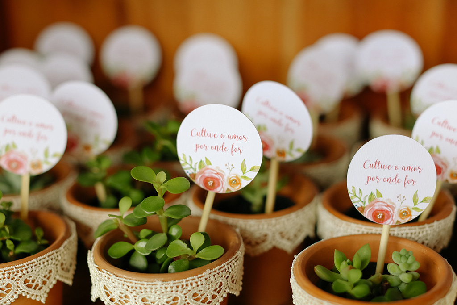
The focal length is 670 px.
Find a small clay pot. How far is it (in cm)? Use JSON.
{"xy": [326, 164], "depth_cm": 39.0}
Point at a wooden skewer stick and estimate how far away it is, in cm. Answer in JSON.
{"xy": [272, 185], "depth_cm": 33.9}
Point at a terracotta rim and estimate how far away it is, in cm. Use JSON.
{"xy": [186, 223], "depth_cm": 32.2}
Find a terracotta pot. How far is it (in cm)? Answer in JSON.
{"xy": [95, 213], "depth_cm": 33.9}
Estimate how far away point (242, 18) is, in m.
0.493
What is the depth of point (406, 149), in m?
0.287
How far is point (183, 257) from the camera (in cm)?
29.8
